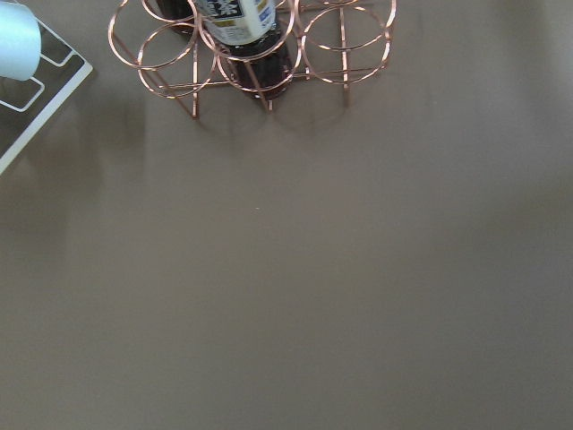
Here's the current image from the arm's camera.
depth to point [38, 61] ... 38.7cm
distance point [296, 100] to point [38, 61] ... 25.6cm
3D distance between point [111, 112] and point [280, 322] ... 31.3cm
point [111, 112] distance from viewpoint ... 49.2cm
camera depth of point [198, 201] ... 46.4cm
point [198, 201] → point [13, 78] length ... 20.7cm
